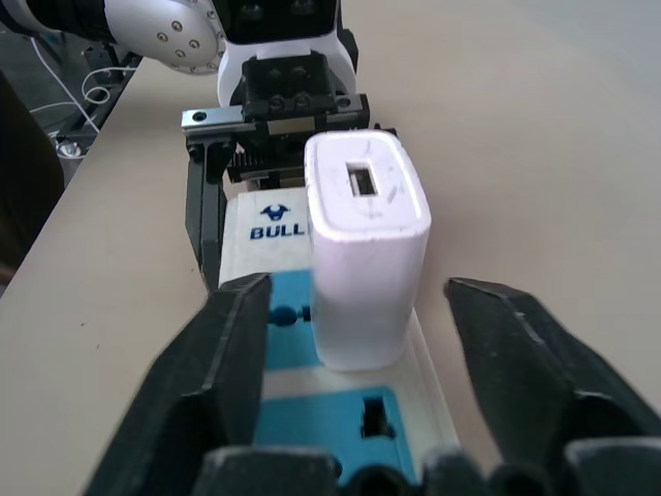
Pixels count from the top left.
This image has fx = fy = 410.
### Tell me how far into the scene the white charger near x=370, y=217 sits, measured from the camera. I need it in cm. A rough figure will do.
9 cm

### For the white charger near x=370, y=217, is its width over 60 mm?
no

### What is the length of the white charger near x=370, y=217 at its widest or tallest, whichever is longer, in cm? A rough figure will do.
6 cm

